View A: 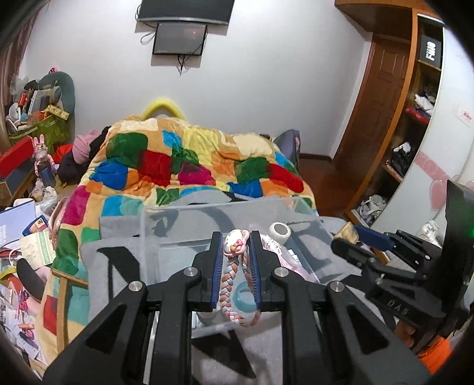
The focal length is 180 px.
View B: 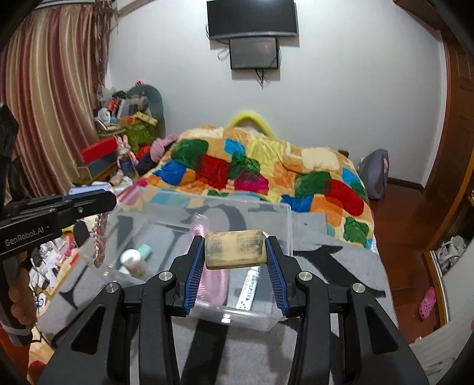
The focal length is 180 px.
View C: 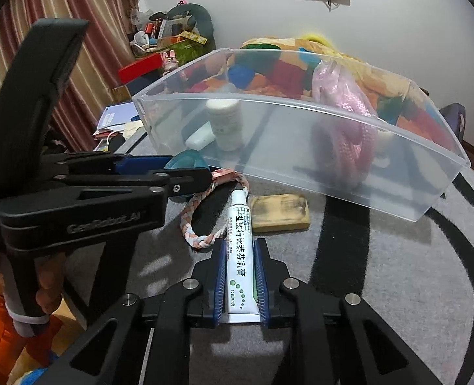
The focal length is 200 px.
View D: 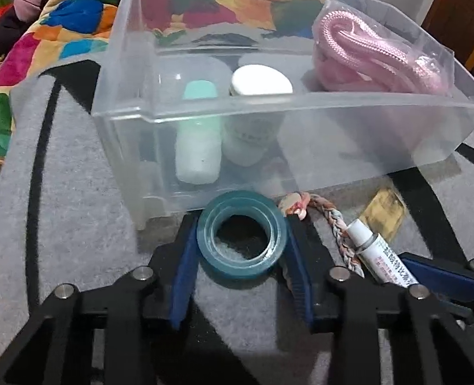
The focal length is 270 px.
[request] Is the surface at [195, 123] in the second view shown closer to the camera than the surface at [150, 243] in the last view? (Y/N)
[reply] N
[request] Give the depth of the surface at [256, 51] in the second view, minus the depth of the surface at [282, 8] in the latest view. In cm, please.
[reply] 92.4
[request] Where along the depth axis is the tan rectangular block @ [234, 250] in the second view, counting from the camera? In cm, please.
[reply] 11.2
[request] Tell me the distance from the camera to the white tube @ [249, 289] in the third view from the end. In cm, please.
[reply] 20.8
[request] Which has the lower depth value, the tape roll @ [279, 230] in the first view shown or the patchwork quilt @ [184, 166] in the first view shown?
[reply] tape roll
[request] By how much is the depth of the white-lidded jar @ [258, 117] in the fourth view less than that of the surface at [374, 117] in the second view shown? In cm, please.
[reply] 110.3
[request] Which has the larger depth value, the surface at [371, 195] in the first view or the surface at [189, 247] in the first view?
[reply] surface at [371, 195] in the first view
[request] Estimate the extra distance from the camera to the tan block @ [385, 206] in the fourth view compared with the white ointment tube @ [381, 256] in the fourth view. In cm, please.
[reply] 2.4
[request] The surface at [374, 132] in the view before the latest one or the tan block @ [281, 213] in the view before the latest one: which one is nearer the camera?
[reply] surface at [374, 132] in the view before the latest one
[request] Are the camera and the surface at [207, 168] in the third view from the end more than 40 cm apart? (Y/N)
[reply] Y
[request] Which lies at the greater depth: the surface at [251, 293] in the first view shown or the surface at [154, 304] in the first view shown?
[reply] surface at [251, 293] in the first view shown
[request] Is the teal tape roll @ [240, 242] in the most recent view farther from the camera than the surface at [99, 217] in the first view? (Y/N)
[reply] N
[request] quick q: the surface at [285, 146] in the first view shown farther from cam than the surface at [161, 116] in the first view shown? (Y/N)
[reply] Y
